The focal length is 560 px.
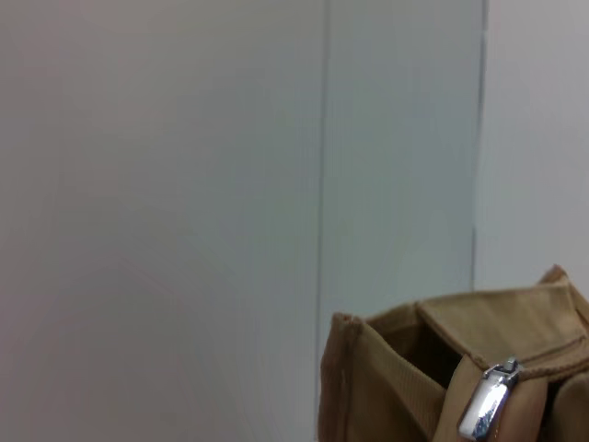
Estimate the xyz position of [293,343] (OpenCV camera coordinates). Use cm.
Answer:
(0.4, 10.8, 50.0)

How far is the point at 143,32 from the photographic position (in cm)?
37.6

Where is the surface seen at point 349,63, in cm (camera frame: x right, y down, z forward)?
(6.0, -15.8, 55.2)

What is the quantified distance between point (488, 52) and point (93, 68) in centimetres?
65.6

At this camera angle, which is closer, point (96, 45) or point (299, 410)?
point (96, 45)

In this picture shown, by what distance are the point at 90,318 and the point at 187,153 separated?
0.431ft

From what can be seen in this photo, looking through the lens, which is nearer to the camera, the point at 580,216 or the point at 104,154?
the point at 104,154

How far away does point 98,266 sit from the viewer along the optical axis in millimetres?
357

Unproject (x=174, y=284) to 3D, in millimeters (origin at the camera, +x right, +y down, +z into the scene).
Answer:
(-81, 43, 399)

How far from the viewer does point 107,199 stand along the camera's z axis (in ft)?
1.185

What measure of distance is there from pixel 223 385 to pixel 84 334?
0.425ft

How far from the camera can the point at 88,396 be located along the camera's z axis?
1.173ft

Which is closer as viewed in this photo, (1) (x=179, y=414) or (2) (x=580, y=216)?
(1) (x=179, y=414)

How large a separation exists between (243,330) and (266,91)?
0.644 ft

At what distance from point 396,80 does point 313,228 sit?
0.222 metres

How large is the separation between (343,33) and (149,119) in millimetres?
245

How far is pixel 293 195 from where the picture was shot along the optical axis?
0.492 metres

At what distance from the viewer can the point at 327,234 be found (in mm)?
531

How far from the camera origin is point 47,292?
0.334 m

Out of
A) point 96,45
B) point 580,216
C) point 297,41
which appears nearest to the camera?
point 96,45

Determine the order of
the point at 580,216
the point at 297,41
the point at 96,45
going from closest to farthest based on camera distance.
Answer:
the point at 96,45 → the point at 297,41 → the point at 580,216

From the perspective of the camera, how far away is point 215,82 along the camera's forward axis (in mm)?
422

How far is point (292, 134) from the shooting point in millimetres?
490
